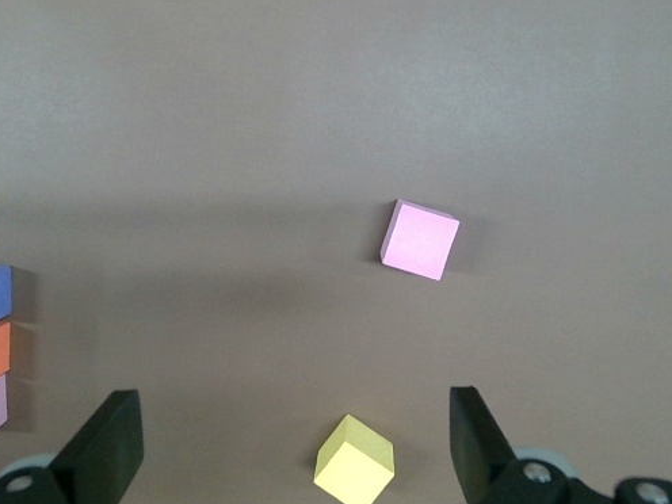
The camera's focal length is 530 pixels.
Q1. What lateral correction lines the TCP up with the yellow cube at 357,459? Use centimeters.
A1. right 4.1

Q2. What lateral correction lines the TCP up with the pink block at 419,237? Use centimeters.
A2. right 10.0

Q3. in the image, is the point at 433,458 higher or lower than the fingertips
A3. lower

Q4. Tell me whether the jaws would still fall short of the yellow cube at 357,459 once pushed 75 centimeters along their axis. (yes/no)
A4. no

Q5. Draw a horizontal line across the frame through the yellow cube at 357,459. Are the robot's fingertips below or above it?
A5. above

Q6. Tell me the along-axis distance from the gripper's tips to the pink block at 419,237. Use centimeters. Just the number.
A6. 34.6

